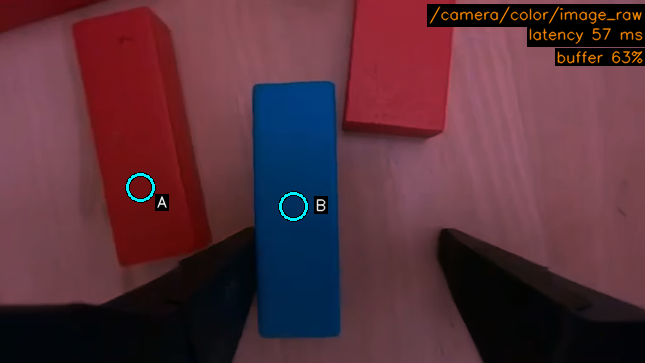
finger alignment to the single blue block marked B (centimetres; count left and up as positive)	(+1.8, +2.3)
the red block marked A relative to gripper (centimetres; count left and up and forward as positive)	(+6.0, +2.4, -1.5)
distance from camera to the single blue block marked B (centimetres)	7.8
